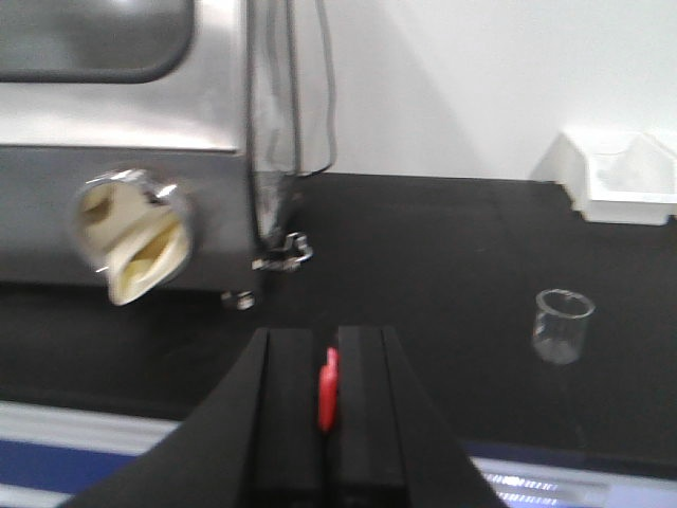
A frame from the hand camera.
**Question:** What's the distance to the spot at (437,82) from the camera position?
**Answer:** 106.3 centimetres

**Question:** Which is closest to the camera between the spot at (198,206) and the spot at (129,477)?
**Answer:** the spot at (129,477)

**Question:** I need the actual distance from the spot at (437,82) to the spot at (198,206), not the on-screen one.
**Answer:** 63.5 centimetres

